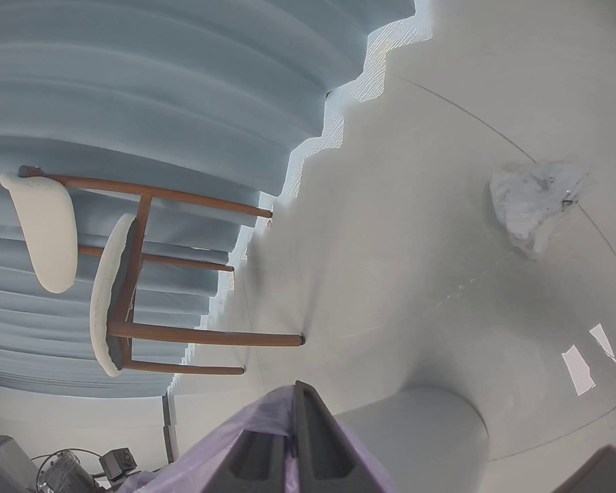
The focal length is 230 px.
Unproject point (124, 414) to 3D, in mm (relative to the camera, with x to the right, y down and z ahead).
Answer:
(-2459, 2181, 1982)

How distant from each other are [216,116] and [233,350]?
2.681 feet

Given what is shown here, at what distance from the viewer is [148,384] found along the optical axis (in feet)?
6.117

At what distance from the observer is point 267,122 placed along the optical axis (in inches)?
21.40

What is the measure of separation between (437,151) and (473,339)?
29.4 cm

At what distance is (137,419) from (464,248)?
3840 mm

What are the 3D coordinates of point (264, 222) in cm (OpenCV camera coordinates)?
(-15.0, -8.3, 78.8)

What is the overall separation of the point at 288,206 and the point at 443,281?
487mm

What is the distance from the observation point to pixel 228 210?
0.669 m

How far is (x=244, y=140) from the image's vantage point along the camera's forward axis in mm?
590

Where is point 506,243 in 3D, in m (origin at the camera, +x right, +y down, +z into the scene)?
(0.257, -0.011, 0.245)

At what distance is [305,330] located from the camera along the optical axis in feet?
1.718

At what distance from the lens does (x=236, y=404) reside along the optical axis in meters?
0.749

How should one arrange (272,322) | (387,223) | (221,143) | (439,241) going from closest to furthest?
1. (439,241)
2. (387,223)
3. (221,143)
4. (272,322)

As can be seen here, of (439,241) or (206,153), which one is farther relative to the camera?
(206,153)

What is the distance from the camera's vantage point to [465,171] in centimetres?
30.3

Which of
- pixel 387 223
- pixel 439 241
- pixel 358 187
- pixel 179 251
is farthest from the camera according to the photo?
pixel 179 251

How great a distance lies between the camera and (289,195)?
69.1 centimetres

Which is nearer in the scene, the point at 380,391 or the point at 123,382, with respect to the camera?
the point at 380,391

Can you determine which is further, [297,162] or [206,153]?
[297,162]

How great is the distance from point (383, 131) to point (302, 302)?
1.394 feet

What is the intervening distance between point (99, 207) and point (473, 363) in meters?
0.991

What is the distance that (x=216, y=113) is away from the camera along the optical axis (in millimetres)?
506
